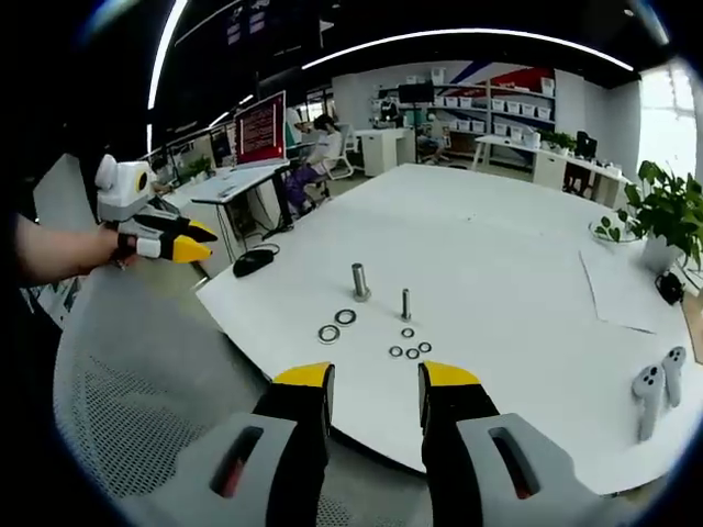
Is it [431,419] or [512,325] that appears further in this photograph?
[512,325]

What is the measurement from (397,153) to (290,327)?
4226 millimetres

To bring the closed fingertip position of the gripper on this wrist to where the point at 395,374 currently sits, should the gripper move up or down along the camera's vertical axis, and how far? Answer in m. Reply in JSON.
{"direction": "down", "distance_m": 0.091}

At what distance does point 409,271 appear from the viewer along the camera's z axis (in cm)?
44.6

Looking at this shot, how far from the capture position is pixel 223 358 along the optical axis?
318 millimetres

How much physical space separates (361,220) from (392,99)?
5.298 metres

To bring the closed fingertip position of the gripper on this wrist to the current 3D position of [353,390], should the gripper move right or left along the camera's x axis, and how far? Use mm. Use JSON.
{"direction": "left", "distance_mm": 30}

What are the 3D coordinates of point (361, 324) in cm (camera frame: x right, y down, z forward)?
(-0.9, 9.6, 35.5)

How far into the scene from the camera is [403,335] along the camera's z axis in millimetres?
327

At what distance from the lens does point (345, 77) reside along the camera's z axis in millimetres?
4868

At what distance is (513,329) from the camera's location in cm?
29.8

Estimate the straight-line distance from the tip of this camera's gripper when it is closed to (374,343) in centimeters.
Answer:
20.5

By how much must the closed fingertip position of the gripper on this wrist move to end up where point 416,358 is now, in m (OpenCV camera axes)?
(0.056, 0.075, 0.165)

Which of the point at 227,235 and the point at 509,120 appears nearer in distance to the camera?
the point at 227,235

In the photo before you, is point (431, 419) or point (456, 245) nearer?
point (431, 419)

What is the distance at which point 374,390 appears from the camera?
0.262 meters

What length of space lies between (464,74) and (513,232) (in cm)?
597.1

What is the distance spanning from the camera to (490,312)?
336 millimetres

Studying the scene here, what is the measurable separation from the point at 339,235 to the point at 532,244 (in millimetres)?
498

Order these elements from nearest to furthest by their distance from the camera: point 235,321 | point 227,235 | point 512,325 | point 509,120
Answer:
point 512,325, point 235,321, point 227,235, point 509,120

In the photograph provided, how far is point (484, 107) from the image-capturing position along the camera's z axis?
400.8 centimetres

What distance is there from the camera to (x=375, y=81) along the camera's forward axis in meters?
4.965

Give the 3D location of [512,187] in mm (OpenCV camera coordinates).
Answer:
(626, -327, 825)

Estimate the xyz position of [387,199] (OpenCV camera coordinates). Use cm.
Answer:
(6.8, -22.0, 78.2)

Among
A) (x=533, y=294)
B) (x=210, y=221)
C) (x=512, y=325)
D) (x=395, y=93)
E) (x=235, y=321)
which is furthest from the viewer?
(x=395, y=93)

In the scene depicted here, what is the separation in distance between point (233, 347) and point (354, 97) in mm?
6821

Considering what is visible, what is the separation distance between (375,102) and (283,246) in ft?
19.936
